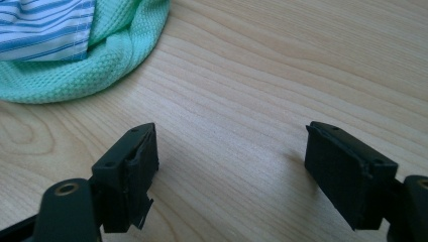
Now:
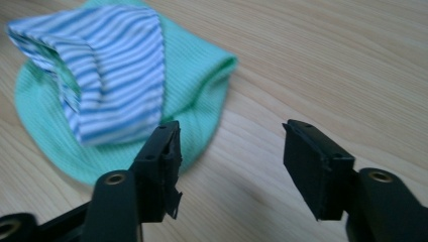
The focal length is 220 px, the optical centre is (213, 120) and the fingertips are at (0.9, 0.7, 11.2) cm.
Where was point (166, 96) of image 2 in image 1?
[97, 17]
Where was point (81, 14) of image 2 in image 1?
out of view
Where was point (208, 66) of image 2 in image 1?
out of view
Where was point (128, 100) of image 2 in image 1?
[53, 18]
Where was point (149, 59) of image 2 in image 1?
out of view
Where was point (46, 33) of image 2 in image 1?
out of view
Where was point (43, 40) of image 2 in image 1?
out of view
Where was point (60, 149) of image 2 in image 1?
out of view
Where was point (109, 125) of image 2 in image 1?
[26, 38]
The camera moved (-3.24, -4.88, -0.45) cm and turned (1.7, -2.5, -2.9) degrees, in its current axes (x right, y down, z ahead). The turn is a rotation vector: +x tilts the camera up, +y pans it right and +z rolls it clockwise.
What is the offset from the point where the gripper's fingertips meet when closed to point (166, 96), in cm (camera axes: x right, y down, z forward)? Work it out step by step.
In image 1: (97, 17)
Lens distortion: small
With the camera's turn undone = (97, 17) rotated by (-1.7, 2.5, 2.9) degrees = (115, 22)
Disparity in y = 22 - 96 = -74 px
Pixels from centre = 22 - 120 = -98 px
Depth = (focal length * move down - pixels from centre * move ahead) / disparity = (220 * (-4.88) - (-98) * (-0.45)) / (-74) = (-1073.6 - 44.1) / (-74) = -1117.7 / (-74) = 15.1 cm
Right of the camera = (x - centre x) * depth / focal length = (166 - 213) * 15.1 / 220 = -3.2 cm
Down from the camera = (y - centre y) * depth / focal length = (96 - 120) * 15.1 / 220 = -1.6 cm
Offset = (right, down, depth) - fingertips = (-3.2, -1.6, 15.1) - (0.9, 0.7, 11.2) = (-4.1, -2.3, 3.9) cm
Between the fingers? no
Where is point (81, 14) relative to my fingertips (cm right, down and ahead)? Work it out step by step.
In image 1: out of view, so can't triangulate
Depth by eye ~ 16.9 cm
Right of the camera ~ -10.3 cm
Down from the camera ~ -8.3 cm
Offset = (right, down, depth) - fingertips = (-10.3, -8.3, 16.9) - (0.9, 0.7, 11.2) = (-11.2, -9.0, 5.7) cm
Between the fingers? no
